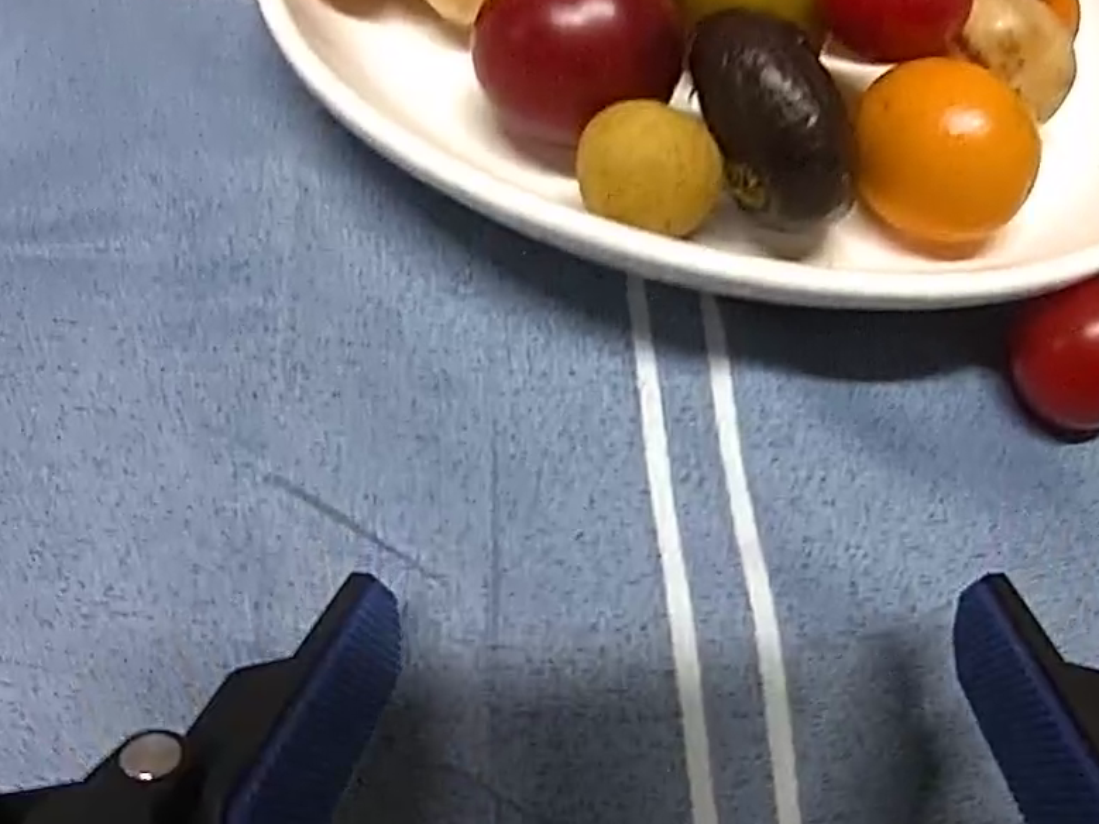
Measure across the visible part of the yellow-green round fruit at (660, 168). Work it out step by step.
Real size: about 2.5 cm
Endpoints: (577, 144), (721, 186)
Apparent size = sqrt((721 - 577)^2 + (186 - 144)^2) = 150 px
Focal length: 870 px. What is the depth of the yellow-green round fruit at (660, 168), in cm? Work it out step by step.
Distance = focal length * real size / apparent size = 870 * 2.5 / 150 = 14.5 cm
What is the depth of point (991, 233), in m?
0.168
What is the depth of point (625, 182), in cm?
14.3
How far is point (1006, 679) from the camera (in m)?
0.098
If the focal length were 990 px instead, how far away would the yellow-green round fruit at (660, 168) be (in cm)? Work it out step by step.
Distance = focal length * real size / apparent size = 990 * 2.5 / 150 = 16.5 cm
